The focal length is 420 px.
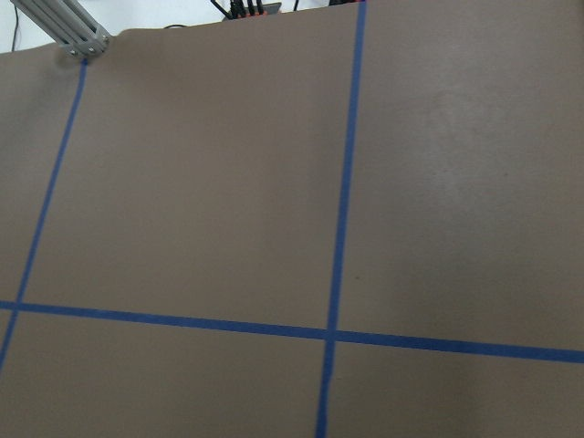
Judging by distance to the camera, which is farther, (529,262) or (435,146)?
(435,146)

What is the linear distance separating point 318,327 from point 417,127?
231 mm

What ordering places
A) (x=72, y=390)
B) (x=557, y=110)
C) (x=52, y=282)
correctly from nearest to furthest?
1. (x=557, y=110)
2. (x=72, y=390)
3. (x=52, y=282)

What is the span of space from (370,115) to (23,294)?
45.2 cm

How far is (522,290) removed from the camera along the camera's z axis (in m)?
0.37

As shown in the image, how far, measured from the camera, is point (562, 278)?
1.207 feet

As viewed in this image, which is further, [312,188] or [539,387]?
[312,188]

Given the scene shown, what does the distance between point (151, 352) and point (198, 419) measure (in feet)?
0.27

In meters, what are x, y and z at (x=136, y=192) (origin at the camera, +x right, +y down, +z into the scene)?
(-0.186, -0.030, 0.502)

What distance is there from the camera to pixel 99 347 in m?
0.45

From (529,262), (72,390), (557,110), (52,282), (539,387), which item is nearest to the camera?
(539,387)

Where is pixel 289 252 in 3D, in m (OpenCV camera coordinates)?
(-0.003, 0.036, 0.434)

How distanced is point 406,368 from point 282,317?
0.407 ft

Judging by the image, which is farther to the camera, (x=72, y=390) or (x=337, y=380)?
(x=72, y=390)

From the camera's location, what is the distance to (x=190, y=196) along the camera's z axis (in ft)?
1.58

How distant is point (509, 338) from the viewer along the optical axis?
363mm

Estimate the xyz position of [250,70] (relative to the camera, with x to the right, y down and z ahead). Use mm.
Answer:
(-51, -181, 518)

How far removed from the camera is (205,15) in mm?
707

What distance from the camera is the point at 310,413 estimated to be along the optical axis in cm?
38.2

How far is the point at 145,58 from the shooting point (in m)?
0.56

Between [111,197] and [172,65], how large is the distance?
190 mm

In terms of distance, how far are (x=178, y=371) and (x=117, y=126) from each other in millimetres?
316

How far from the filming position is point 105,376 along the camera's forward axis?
43.9 cm
